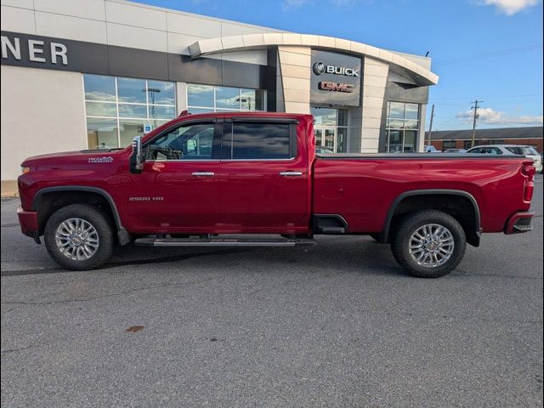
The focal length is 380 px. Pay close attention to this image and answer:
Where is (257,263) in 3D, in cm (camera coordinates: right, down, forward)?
(-21, 83, 529)

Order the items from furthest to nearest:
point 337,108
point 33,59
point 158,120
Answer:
point 337,108 → point 158,120 → point 33,59

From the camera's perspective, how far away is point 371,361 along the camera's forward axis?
113 inches

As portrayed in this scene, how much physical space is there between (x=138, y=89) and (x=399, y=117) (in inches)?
665

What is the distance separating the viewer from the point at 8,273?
15.7ft

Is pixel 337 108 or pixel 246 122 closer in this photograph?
pixel 246 122

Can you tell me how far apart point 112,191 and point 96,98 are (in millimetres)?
13019

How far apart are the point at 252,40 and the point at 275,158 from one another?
1517cm

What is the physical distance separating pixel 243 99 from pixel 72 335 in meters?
17.4

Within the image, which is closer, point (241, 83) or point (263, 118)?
point (263, 118)

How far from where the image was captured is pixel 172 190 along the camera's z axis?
4680 mm

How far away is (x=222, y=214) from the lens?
188 inches

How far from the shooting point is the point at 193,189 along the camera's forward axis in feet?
15.3

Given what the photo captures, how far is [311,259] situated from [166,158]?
97.5 inches

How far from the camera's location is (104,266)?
5043 millimetres

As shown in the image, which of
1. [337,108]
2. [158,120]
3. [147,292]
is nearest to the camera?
[147,292]

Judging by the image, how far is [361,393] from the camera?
2.49m

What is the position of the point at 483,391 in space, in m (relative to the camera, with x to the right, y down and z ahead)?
(1.42, 1.26, 2.52)

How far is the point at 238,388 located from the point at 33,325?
6.86 ft

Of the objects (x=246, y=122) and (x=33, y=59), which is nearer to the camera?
(x=246, y=122)

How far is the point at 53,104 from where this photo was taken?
14.9 meters

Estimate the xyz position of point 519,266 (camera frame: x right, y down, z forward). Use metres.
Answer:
(3.46, 0.87, 5.24)

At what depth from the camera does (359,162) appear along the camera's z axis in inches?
181
